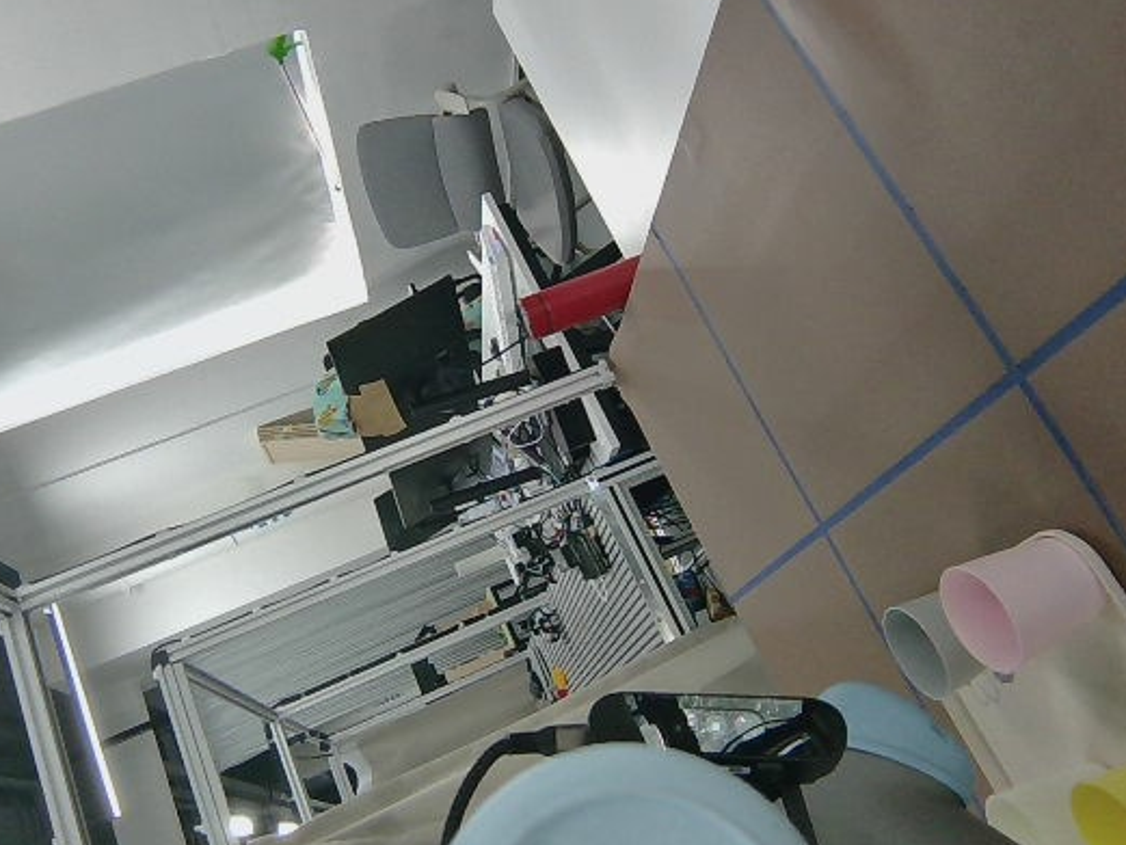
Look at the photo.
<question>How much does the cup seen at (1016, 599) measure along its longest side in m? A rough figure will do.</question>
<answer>0.10 m.</answer>
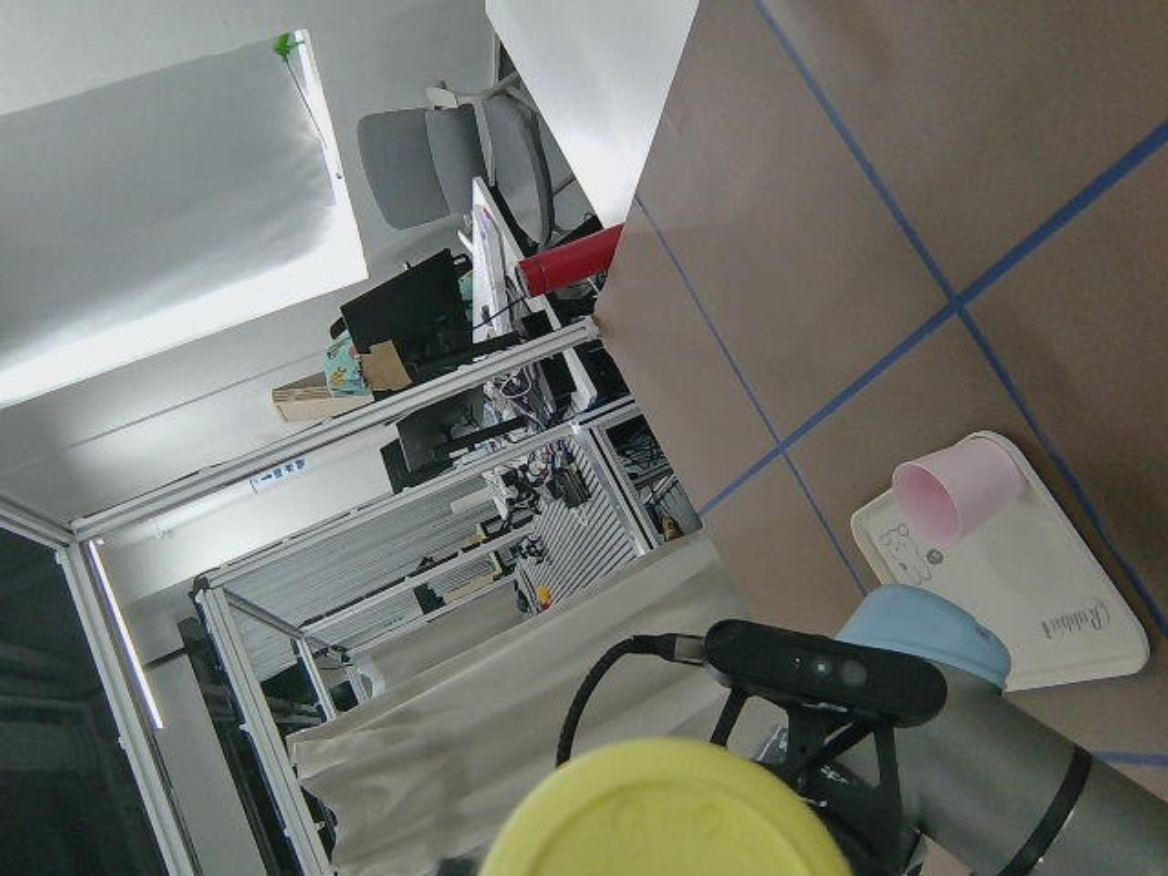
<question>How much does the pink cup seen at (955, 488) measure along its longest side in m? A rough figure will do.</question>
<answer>0.10 m.</answer>
